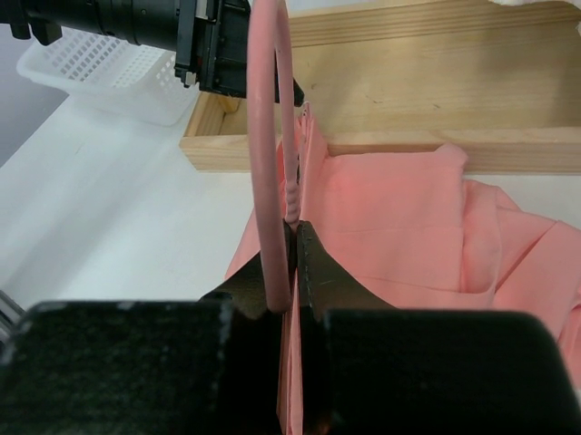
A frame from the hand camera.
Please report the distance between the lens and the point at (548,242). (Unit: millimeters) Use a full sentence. The camera is separated from the point at (548,242) by 267 mm.
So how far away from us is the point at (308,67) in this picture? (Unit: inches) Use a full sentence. The distance from the camera to the point at (308,67) is 19.6 in.
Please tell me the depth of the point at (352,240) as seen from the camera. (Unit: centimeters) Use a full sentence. The depth of the point at (352,240) is 31.7 cm.
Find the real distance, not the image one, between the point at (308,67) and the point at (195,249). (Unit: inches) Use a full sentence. From the point at (308,67) to the point at (195,249) it is 11.7 in.
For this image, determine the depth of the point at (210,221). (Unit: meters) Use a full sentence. The range from the camera to the point at (210,221) is 0.419 m.
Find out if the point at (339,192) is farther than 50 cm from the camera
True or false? false
